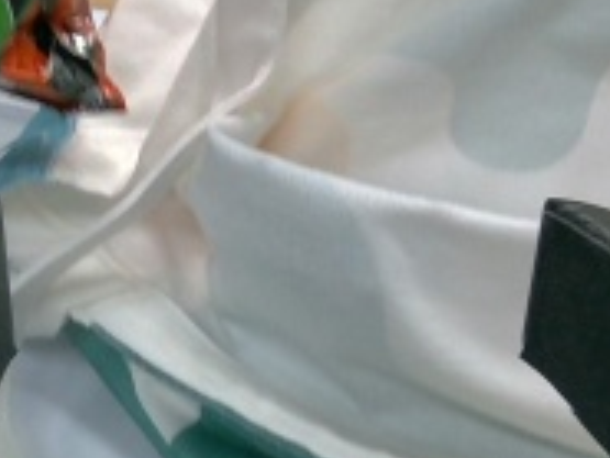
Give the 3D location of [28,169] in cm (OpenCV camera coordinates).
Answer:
(-9.7, -2.1, 24.1)

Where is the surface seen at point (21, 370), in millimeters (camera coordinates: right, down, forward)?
(-100, 50, 245)

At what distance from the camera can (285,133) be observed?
26.8cm

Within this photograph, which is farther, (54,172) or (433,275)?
(54,172)

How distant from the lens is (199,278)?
0.26 meters

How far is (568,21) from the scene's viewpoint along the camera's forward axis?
9.73 inches

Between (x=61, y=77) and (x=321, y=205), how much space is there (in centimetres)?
8.0

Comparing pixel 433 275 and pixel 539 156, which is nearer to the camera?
pixel 433 275

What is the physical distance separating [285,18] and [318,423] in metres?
0.12

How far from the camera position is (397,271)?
17.7cm

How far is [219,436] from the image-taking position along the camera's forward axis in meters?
0.21

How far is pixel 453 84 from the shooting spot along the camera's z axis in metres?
0.26

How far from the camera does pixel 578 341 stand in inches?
3.84

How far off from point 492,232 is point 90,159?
0.14 metres

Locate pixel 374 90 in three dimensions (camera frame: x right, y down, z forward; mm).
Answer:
(24, -50, 263)

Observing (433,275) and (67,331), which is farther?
(67,331)

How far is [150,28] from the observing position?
277 mm

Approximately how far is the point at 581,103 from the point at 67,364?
0.20 metres

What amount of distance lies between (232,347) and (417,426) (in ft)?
0.22

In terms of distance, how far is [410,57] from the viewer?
0.26 m

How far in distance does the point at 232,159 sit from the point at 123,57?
10.0 centimetres
